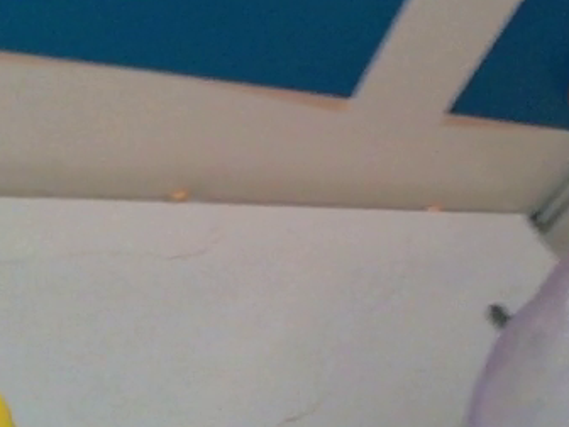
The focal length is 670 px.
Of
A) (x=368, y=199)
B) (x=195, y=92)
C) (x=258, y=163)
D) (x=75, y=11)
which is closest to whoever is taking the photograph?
(x=75, y=11)

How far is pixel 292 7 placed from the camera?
54.5 cm

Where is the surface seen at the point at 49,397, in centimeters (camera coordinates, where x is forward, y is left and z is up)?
(46.0, 15.8, -12.3)

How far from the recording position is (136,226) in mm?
601

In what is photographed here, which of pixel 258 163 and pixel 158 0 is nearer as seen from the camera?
pixel 158 0

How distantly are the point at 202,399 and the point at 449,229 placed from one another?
15.90 inches

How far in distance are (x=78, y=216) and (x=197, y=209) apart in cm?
11.4

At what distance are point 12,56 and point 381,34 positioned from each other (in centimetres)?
31.3

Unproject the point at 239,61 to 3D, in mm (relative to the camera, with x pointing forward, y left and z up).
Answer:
(570, 38, 131)

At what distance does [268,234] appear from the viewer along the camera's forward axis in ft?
2.169

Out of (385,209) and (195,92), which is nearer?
(195,92)

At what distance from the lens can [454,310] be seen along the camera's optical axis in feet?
2.259

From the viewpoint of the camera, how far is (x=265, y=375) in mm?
541

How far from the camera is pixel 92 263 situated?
1.816ft

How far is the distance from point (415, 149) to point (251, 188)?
193mm

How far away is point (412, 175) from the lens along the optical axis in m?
0.775

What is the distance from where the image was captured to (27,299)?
507 millimetres

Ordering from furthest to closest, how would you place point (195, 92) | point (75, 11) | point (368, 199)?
point (368, 199)
point (195, 92)
point (75, 11)

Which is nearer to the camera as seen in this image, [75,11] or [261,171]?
[75,11]

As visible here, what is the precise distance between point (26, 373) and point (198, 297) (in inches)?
6.03

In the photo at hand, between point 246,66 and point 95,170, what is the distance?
6.51 inches

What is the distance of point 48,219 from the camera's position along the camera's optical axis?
56.9cm

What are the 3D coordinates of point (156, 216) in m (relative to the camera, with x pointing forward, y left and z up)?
(0.621, 0.118, -0.002)
